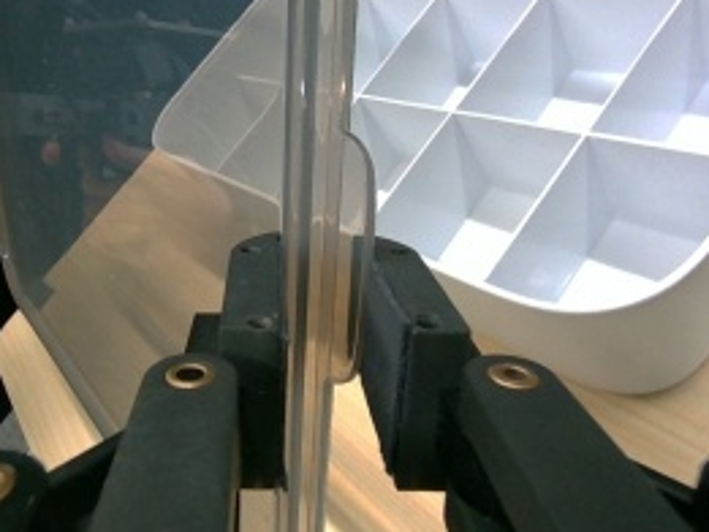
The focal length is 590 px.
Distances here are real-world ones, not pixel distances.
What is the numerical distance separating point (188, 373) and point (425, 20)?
29.8 cm

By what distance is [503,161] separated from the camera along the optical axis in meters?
0.276

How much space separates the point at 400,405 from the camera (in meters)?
0.081

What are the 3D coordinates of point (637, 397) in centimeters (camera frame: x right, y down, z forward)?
(9.9, 4.7, 22.8)

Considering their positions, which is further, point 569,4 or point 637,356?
point 569,4

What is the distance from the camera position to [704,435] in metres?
0.213

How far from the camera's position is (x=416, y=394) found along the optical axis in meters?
0.080

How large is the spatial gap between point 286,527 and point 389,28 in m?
0.322

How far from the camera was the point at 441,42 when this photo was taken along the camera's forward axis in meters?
0.338

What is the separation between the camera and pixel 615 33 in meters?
0.287

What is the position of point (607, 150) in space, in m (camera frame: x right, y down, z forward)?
(0.090, -0.042, 0.228)

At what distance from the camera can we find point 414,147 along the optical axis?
0.310m

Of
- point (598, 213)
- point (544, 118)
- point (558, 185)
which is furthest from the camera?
point (544, 118)

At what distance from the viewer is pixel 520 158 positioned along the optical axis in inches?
10.52

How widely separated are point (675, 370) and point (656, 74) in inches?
4.68

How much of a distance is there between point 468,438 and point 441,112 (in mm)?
221

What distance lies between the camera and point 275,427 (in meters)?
0.080

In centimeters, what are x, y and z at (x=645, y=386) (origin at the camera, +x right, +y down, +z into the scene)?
(9.7, 4.1, 21.7)

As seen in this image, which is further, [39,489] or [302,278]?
[302,278]

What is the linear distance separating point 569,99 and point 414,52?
0.272 feet

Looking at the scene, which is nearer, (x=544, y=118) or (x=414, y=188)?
(x=414, y=188)

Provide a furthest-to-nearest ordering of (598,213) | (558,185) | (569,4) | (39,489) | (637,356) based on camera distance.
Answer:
(569,4) → (598,213) → (558,185) → (637,356) → (39,489)

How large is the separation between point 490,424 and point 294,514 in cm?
4.0
